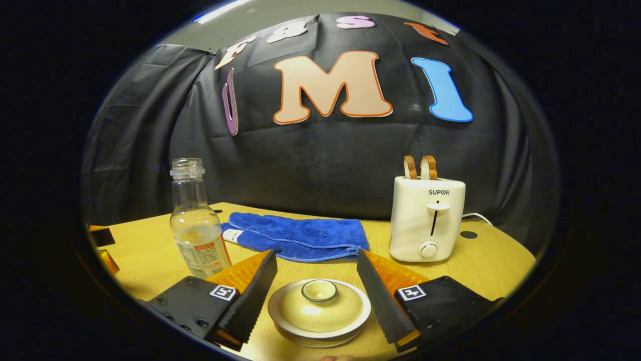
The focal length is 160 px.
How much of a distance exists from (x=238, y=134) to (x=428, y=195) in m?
0.664

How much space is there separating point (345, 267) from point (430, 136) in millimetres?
436

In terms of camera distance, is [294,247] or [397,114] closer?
[294,247]

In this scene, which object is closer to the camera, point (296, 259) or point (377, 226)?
point (296, 259)

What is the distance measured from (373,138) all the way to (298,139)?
230 mm

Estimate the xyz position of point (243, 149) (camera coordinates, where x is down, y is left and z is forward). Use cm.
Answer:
(-16.0, 30.6, 56.8)

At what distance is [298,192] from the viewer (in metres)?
0.547

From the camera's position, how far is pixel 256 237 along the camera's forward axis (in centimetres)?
32.2

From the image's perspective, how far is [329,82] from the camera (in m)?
0.404

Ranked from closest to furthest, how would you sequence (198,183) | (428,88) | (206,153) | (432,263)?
(198,183)
(432,263)
(428,88)
(206,153)

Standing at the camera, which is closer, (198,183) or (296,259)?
(198,183)

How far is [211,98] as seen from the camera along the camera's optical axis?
609mm

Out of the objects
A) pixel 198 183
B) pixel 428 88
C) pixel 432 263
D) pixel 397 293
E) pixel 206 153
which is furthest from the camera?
pixel 206 153

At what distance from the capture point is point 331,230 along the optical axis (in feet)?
1.183

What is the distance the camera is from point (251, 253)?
284 millimetres

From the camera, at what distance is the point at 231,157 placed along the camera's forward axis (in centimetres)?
60.2

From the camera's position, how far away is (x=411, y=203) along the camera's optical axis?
0.740ft

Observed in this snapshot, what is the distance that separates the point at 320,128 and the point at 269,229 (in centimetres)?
35.4

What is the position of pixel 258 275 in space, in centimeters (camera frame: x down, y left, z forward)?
(7.4, 4.4, 9.1)

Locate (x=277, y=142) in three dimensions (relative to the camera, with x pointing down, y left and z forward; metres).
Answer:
(-0.164, 0.147, 0.511)

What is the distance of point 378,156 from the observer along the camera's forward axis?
0.426m

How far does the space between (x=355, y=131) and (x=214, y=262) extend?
1.508 ft

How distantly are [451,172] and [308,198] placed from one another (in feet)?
1.568
